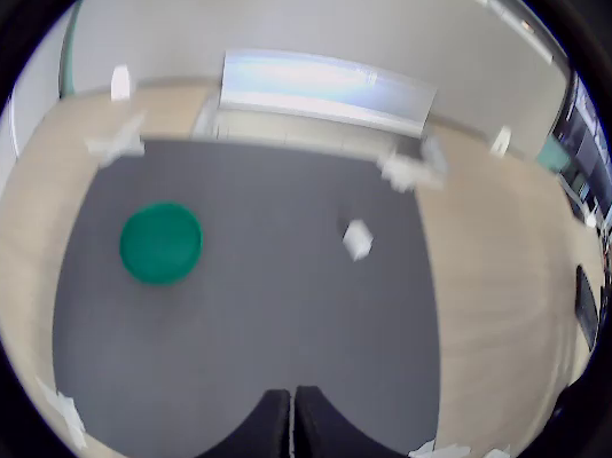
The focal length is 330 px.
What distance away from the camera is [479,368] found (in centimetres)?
25.6

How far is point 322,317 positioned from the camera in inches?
10.46

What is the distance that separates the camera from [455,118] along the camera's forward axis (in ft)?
1.521

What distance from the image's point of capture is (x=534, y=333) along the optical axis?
0.286 m

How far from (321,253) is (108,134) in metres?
0.331

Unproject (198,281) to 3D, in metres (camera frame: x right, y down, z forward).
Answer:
(-0.091, 0.045, 0.263)

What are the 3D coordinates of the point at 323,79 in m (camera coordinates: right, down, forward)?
(0.025, -0.207, 0.407)

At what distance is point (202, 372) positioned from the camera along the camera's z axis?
0.219 metres

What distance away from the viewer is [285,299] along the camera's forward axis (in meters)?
0.269

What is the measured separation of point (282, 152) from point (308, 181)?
0.051 metres

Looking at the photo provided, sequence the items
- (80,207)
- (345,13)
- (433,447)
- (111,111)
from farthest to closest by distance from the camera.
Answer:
(111,111)
(345,13)
(80,207)
(433,447)

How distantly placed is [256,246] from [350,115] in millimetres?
265

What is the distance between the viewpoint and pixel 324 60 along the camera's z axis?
0.393 metres

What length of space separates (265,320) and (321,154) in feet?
0.684

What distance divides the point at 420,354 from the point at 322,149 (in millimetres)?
258

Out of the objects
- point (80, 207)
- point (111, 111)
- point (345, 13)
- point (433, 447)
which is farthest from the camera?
point (111, 111)

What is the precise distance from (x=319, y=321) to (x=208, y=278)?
3.95 inches

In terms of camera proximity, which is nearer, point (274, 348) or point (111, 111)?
point (274, 348)

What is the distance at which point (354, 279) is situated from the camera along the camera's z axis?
291mm

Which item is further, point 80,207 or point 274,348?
point 80,207

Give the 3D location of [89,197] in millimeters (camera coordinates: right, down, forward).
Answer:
(-248, -36, 283)

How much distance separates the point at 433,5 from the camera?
277mm

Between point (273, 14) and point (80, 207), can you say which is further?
point (273, 14)
